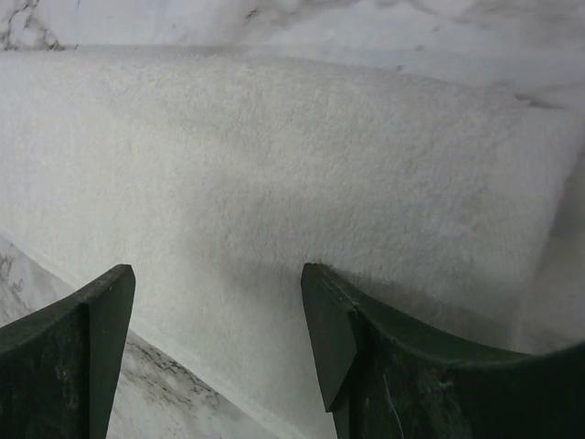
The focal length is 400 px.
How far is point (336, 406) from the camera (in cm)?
10.8
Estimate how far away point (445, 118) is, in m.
0.111
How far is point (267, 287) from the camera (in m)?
0.165
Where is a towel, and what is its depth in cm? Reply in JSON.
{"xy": [214, 169], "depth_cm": 17.4}
